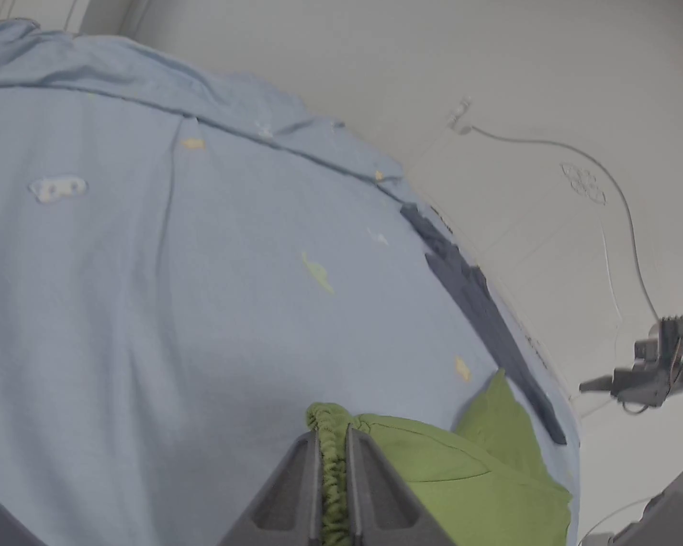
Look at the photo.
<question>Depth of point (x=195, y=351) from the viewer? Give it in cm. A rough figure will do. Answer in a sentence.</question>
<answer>Measured from the camera, point (x=195, y=351) is 12 cm away.</answer>
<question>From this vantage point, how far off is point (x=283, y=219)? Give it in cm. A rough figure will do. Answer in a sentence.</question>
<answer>Point (x=283, y=219) is at a depth of 27 cm.</answer>
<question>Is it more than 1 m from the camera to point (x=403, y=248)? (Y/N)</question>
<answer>N</answer>
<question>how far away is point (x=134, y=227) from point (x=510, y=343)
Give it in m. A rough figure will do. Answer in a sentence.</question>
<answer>The straight-line distance between point (x=510, y=343) and point (x=134, y=227) is 0.66 m.</answer>
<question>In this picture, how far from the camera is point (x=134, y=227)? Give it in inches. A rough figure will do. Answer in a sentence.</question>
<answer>Point (x=134, y=227) appears at a camera distance of 6 in.</answer>
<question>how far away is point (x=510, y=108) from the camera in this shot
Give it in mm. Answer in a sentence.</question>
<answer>The camera is separated from point (x=510, y=108) by 913 mm.</answer>
